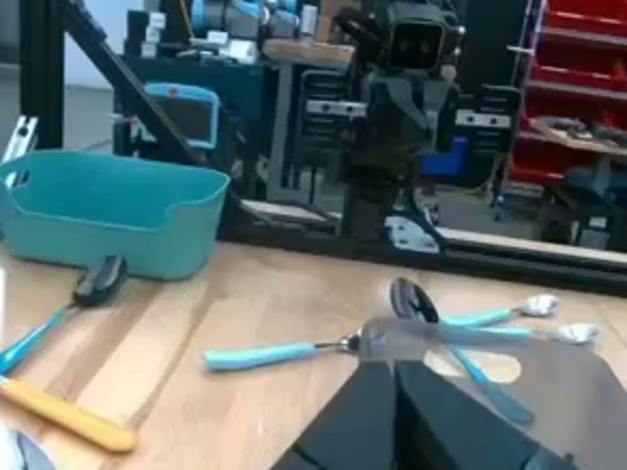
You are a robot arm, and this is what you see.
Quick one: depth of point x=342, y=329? Its depth is about 57.8 cm.
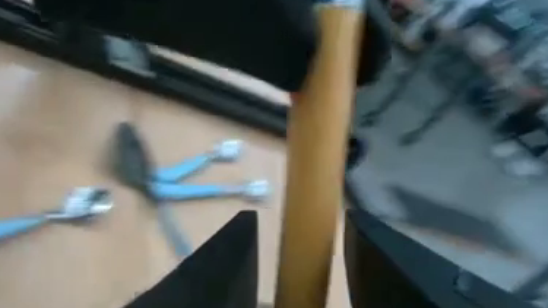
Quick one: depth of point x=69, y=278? Its depth is about 31.3 cm.
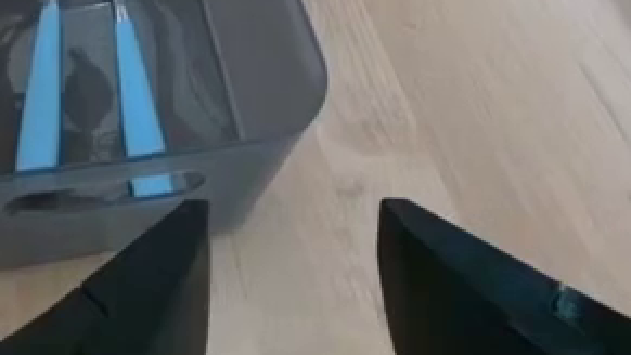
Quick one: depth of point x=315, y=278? Its depth is about 27.0 cm.
